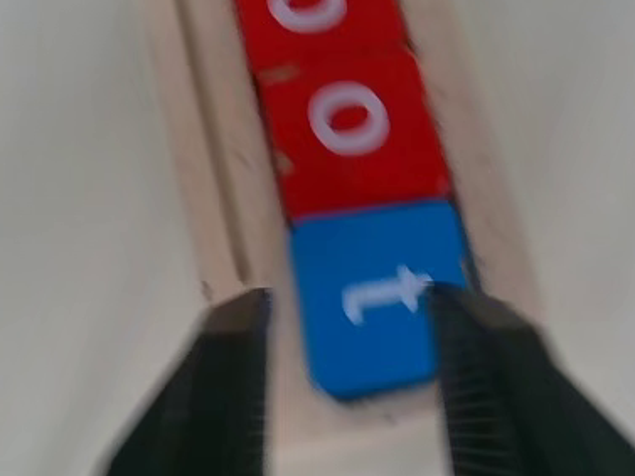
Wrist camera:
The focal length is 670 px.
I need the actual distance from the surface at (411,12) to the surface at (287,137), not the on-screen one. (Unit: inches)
1.6 inches.
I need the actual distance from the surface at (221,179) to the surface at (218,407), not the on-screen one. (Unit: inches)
2.9 inches.
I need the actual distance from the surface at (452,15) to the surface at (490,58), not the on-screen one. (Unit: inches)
0.5 inches.
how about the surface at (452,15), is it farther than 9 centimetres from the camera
Yes.
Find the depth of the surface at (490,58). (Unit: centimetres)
14.4 centimetres.
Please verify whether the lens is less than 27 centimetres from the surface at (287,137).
Yes.
